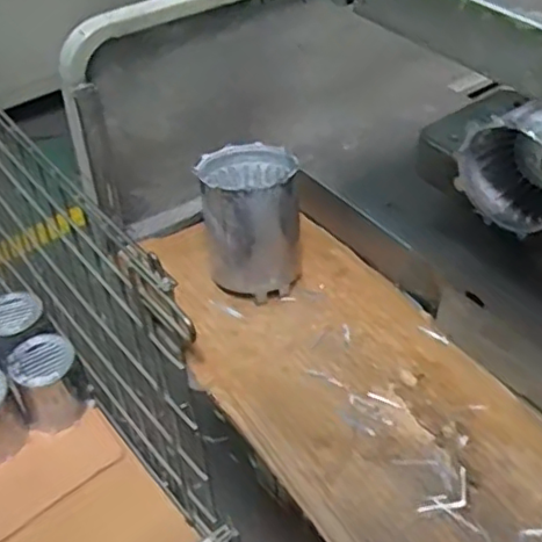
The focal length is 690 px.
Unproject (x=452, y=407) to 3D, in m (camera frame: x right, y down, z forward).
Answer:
(0.147, 0.111, 0.563)

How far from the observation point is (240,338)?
24.38 inches

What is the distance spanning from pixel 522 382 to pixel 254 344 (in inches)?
8.93

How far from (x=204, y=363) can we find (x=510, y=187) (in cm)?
29.8

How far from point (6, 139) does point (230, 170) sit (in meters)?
0.305

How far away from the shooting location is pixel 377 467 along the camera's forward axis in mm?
529

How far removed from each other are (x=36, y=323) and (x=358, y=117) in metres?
0.554

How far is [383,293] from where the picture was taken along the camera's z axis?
65.8 cm

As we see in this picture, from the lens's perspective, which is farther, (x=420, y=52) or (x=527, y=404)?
(x=420, y=52)

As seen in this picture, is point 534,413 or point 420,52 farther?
point 420,52

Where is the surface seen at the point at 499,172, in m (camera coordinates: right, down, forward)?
(0.193, -0.083, 0.571)

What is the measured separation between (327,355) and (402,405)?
0.079 metres

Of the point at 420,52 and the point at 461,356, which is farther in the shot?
the point at 420,52

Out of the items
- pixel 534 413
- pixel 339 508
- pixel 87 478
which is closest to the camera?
pixel 339 508

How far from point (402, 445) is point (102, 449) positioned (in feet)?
1.842

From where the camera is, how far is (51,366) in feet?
3.148

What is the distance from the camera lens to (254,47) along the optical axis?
2.342 feet

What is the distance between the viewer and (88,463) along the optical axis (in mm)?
974

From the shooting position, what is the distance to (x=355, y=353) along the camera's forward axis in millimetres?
609

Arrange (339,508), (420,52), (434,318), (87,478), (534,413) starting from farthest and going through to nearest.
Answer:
(87,478)
(420,52)
(434,318)
(534,413)
(339,508)

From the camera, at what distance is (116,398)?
976 mm

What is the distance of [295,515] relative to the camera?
95.3cm

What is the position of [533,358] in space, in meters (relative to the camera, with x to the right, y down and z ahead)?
(0.205, 0.068, 0.537)
